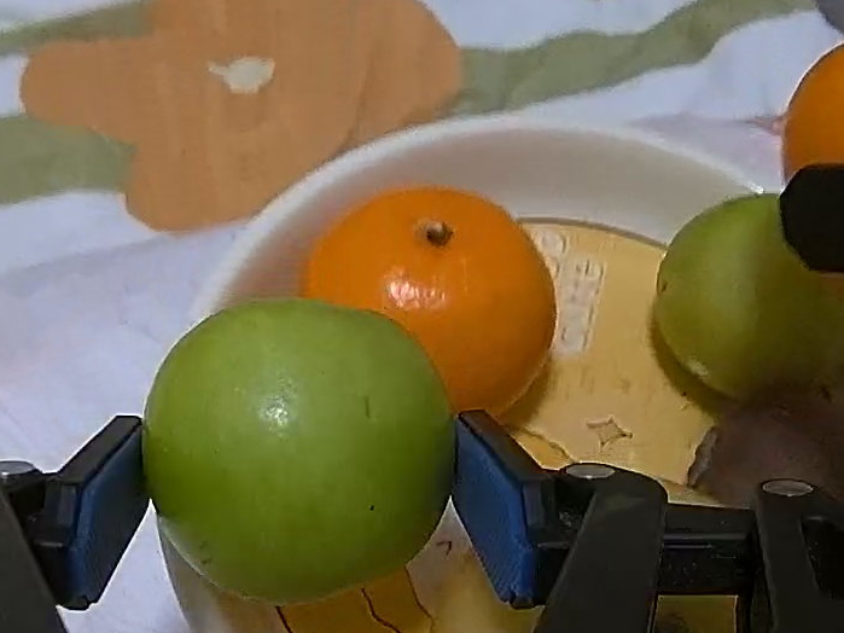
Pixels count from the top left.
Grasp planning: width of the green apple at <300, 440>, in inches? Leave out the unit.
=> 1.9
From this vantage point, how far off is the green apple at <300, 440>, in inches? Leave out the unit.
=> 5.0
